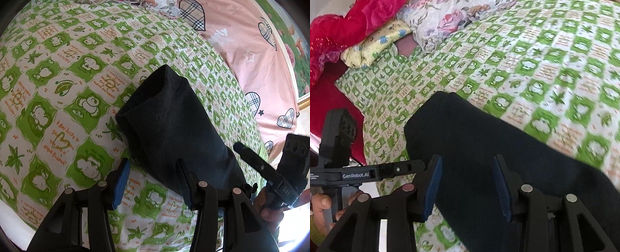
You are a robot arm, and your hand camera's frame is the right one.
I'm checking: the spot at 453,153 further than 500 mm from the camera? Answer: No
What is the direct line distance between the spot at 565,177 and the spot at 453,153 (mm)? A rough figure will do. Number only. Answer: 147
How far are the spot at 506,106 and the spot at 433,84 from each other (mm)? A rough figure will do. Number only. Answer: 214
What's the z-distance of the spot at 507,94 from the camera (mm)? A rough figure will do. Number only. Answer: 246
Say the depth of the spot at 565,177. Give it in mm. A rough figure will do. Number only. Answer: 131
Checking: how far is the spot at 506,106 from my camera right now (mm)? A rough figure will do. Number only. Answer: 236
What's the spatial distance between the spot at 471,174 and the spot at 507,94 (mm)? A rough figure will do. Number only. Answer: 141
